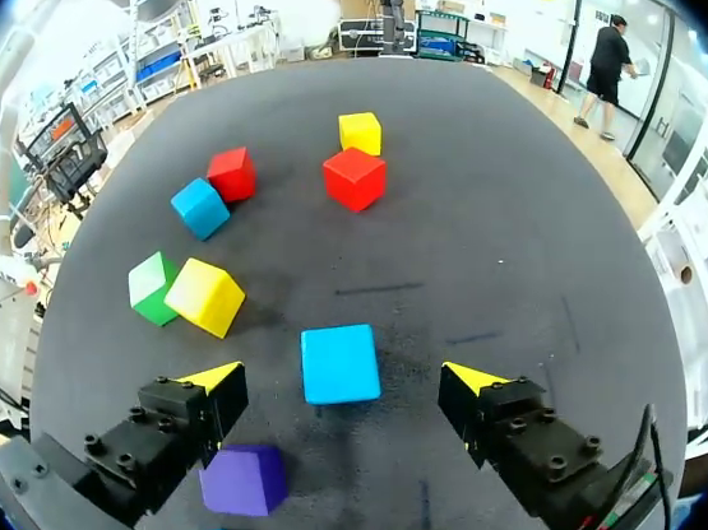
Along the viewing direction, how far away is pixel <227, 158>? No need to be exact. Close to 0.18 metres.
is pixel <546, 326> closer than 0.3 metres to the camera Yep.
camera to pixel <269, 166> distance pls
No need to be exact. Looks like 0.22 metres.
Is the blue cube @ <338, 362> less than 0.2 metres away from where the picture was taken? Yep.
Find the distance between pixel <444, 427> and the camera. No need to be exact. Its depth is about 0.11 metres.
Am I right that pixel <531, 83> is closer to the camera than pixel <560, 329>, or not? Nope.
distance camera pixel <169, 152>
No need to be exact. Somewhere near 0.26 metres.
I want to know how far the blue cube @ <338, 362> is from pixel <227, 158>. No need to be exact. Around 0.18 metres.
